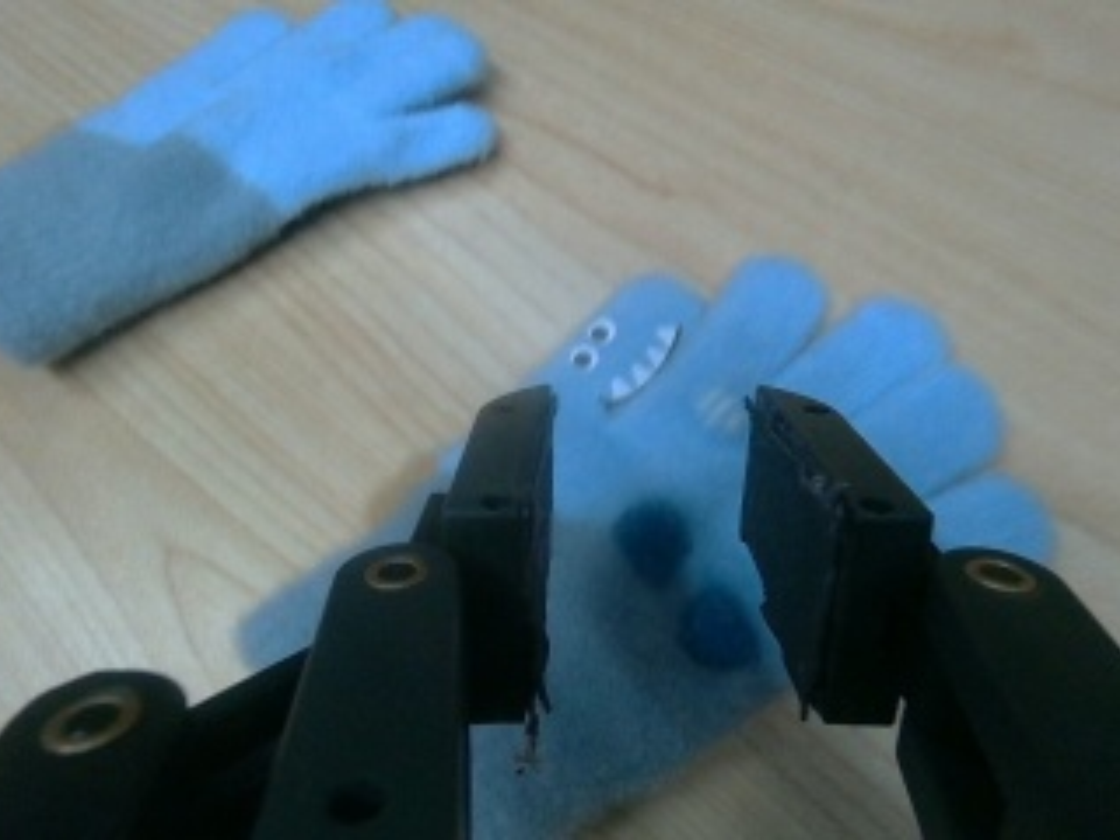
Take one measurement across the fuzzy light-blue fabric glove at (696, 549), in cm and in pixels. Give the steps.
Physical span ≈ 7.8 cm
Edge pixels: (575, 338), (778, 690)
Span in the image = sqrt((778 - 575)^2 + (690 - 338)^2) = 406 px
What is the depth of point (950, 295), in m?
0.160
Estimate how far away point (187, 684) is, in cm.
13.3
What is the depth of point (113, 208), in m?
0.164
